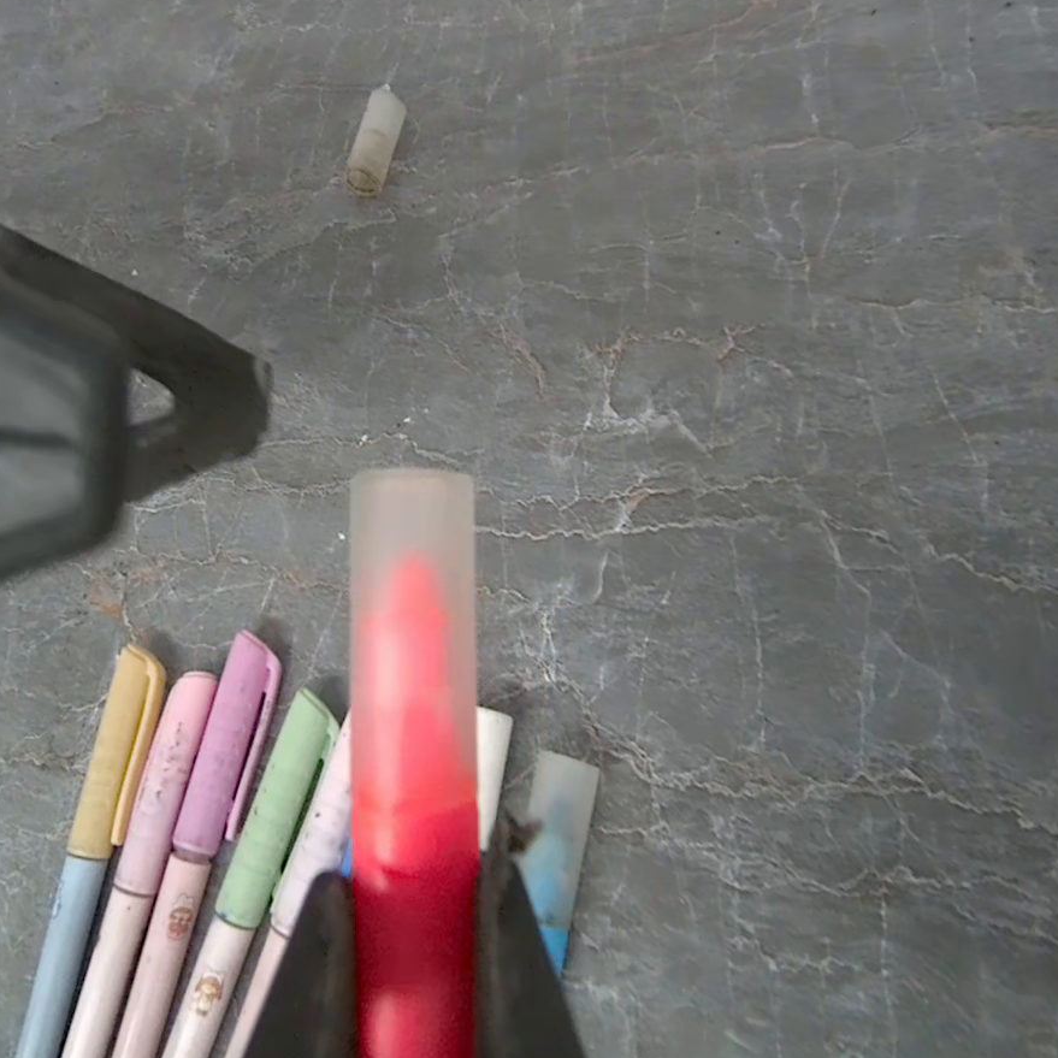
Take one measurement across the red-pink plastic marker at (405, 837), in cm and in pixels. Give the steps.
True size ≈ 1.3 cm
Opposite edges: (353, 838), (477, 837)
Apparent size = √((477 - 353)² + (838 - 837)²) = 124 px
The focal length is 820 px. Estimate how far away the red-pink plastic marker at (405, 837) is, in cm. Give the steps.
Distance from the camera = focal length × true size / apparent size = 820 × 1.3 / 124 = 8.6 cm
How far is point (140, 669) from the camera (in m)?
0.255
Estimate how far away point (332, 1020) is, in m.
0.073
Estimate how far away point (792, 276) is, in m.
0.240
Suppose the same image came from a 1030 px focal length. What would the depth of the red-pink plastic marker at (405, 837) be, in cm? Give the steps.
Distance from the camera = focal length × true size / apparent size = 1030 × 1.3 / 124 = 10.8 cm
